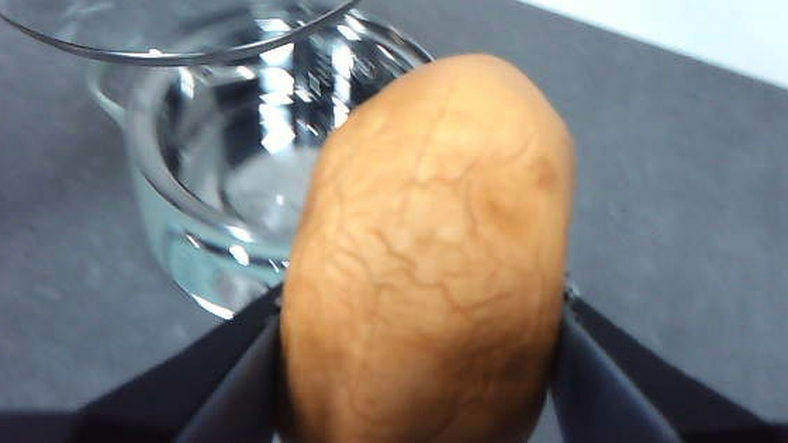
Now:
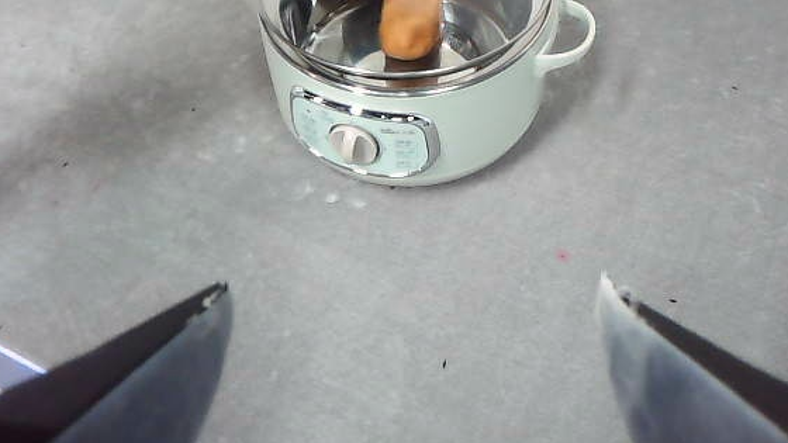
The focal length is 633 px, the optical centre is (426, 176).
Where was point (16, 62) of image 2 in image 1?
out of view
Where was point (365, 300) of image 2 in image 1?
out of view
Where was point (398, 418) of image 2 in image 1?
out of view
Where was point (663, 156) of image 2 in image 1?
hidden
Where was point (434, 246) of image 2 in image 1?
hidden
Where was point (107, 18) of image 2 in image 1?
out of view
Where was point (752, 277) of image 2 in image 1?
hidden
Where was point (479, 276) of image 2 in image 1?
hidden
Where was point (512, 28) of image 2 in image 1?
hidden
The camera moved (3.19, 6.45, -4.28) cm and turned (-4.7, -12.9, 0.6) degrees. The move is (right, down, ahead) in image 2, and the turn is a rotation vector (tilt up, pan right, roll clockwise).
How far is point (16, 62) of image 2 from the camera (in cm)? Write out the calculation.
Match in image 1: out of view, so can't triangulate
Depth by eye ≈ 65.3 cm
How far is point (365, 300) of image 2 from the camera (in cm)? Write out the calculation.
Match in image 1: out of view, so can't triangulate
Depth by eye ≈ 50.1 cm
